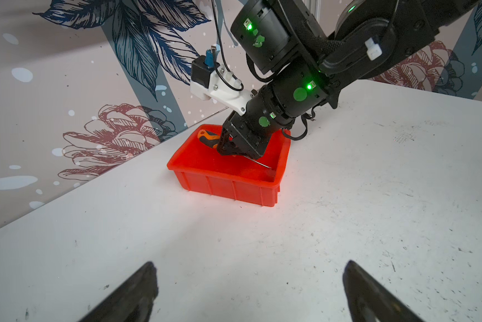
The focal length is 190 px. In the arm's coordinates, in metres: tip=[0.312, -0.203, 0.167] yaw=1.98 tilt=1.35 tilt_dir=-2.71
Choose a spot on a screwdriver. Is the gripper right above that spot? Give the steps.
Screwdriver: pixel (206, 137)
Where the gripper would land: below the image
Gap right in the image ≈ -0.081 m
Gap up in the image ≈ 0.252 m
Image right, in the arm's axes = (cos(yaw), sin(yaw)) = (cos(1.98), sin(1.98)) = (-0.398, 0.917)
Image up, in the arm's axes = (-sin(yaw), cos(yaw)) = (-0.917, -0.398)
Move = gap right · image right + gap up · image up = -0.081 · (-0.398, 0.917) + 0.252 · (-0.917, -0.398) = (-0.199, -0.175) m
Target = tip + move = (0.312, -0.203) + (-0.199, -0.175) = (0.113, -0.378) m
Distance to move = √((-0.199)² + (-0.175)²) = 0.265 m
Lined up (within 0.02 m)? 0.265 ≥ 0.02, so no
